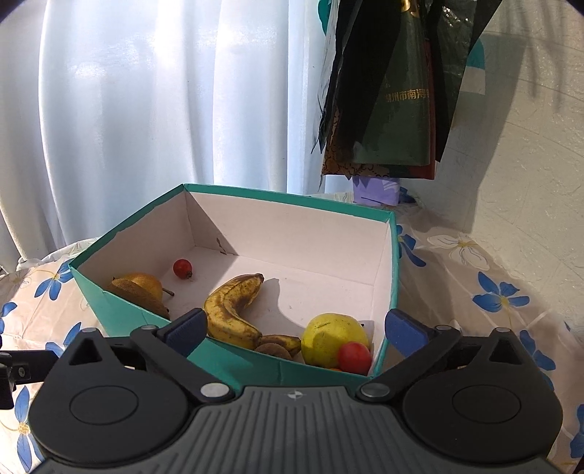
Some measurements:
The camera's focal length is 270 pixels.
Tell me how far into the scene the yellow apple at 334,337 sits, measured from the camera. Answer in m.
0.212 meters.
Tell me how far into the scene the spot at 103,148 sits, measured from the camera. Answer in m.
0.390 meters.
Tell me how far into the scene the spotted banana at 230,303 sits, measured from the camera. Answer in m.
0.257 meters.
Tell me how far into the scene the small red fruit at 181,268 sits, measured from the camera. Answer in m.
0.343 meters.
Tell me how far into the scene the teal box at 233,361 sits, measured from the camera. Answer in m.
0.156 meters.
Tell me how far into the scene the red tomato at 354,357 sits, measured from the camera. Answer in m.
0.188 meters.
